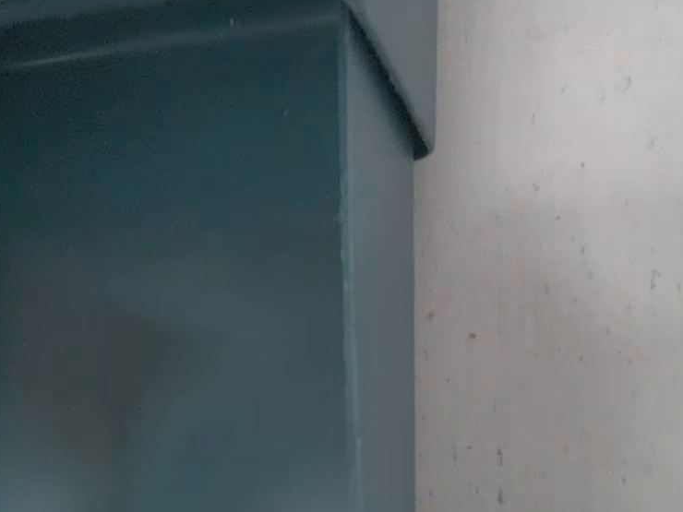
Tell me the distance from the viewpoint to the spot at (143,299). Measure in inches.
Its depth is about 6.2in.

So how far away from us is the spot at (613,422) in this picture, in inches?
The depth is 5.3in.

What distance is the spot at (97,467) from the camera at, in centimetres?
15.7cm or so.

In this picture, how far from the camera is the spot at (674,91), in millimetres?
The depth is 141mm.

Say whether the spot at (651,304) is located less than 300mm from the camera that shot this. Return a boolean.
True

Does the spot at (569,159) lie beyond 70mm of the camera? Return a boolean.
True

